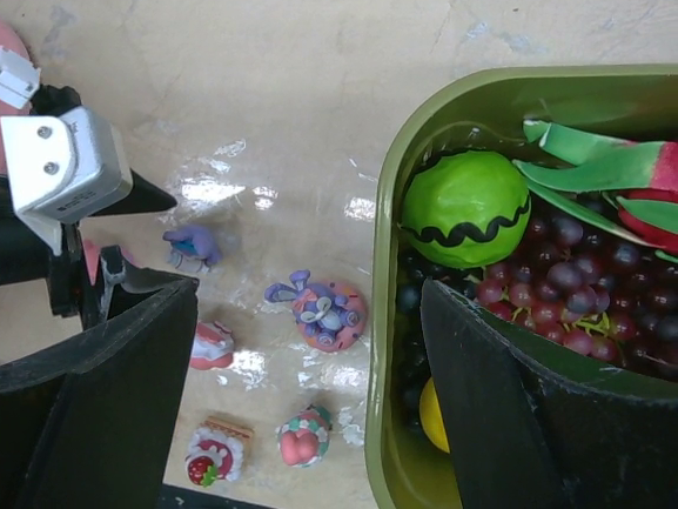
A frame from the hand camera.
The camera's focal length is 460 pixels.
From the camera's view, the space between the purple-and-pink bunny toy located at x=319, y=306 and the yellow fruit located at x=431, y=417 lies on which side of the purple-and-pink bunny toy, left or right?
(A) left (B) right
(B)
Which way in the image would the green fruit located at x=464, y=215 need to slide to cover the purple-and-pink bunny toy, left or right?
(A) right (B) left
(B)
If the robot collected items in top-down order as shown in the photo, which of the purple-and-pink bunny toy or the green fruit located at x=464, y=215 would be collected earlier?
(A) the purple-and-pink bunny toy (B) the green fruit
(B)
